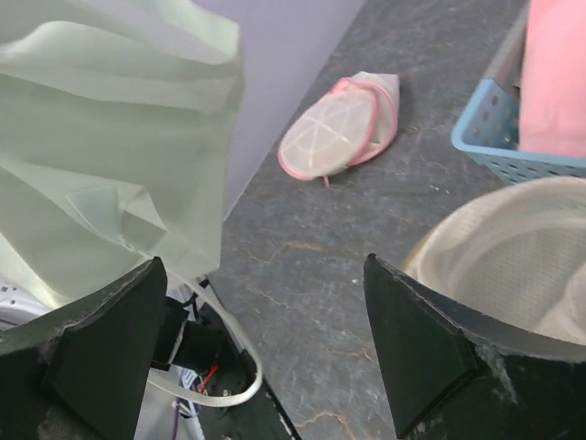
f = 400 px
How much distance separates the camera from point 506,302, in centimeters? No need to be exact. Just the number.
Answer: 32
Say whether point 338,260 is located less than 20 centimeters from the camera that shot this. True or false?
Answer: false
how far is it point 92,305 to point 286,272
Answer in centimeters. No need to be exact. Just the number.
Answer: 46
